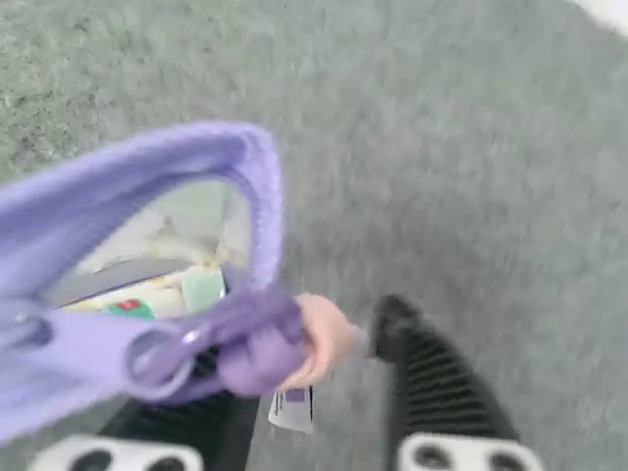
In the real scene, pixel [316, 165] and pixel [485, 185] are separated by 12.5 cm, point to point.
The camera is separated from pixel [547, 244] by 32.1 cm.
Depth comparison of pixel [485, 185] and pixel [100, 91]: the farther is pixel [485, 185].
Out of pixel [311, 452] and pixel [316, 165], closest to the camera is pixel [311, 452].
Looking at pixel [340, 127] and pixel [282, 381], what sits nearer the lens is pixel [282, 381].
